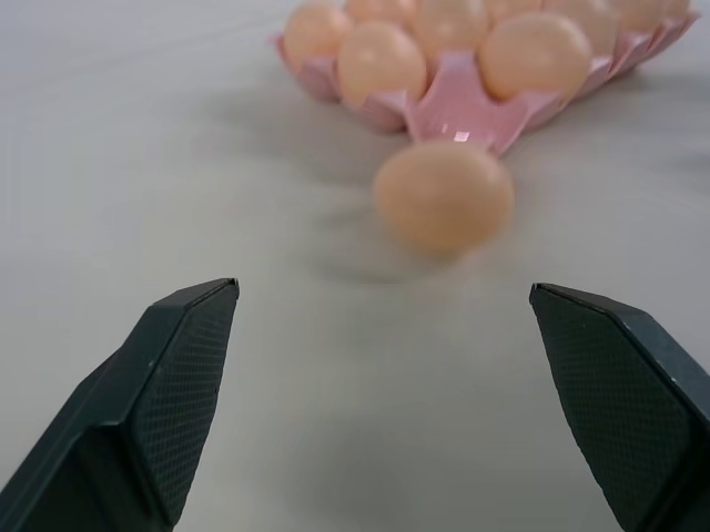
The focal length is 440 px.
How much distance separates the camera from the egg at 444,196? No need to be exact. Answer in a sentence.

The depth at the egg at 444,196 is 14 cm.

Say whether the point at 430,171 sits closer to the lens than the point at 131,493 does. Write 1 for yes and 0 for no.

0

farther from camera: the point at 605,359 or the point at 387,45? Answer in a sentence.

Of the pair the point at 605,359 and the point at 387,45, the one farther out is the point at 387,45.

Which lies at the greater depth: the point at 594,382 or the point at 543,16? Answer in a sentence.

Between the point at 543,16 and the point at 594,382, the one that lies farther from the camera is the point at 543,16.

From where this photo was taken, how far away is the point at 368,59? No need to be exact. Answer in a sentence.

In camera coordinates, the point at 368,59 has a depth of 20 cm.

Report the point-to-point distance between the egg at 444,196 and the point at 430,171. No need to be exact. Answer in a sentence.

The distance of the egg at 444,196 from the point at 430,171 is about 1 cm.

